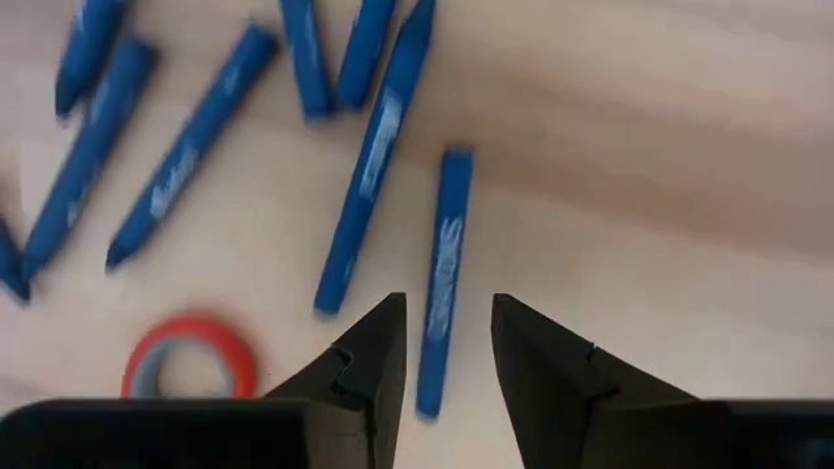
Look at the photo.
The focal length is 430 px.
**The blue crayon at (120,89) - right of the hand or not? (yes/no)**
no

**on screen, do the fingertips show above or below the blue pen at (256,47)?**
In the image, the fingertips are below the blue pen at (256,47).

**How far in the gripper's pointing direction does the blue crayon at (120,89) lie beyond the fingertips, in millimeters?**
Something like 24 mm.

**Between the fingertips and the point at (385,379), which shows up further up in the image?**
In the image, the fingertips appear further up.

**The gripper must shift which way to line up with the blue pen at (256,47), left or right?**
Left, judging by the image.

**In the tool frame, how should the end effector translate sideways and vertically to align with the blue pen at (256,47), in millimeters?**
It's 50 mm to the left and 63 mm up in the gripper's frame.

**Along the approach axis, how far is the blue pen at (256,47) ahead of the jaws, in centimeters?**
Something like 1.9 cm.

